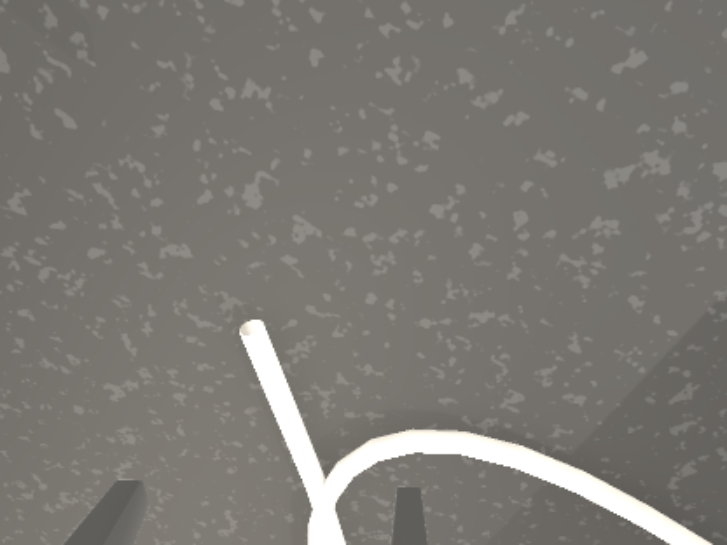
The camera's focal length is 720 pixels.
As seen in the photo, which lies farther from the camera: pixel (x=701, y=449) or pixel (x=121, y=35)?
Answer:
pixel (x=701, y=449)
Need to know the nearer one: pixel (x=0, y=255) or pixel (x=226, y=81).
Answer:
pixel (x=226, y=81)
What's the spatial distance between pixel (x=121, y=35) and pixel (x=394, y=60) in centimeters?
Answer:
approx. 4.8 centimeters
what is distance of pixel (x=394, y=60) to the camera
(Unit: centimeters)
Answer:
approx. 12.3 centimeters
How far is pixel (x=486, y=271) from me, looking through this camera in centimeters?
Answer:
approx. 14.5 centimeters
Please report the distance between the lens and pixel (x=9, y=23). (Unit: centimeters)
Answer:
approx. 13.2 centimeters
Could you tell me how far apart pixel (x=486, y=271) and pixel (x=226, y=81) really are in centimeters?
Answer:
approx. 6.2 centimeters
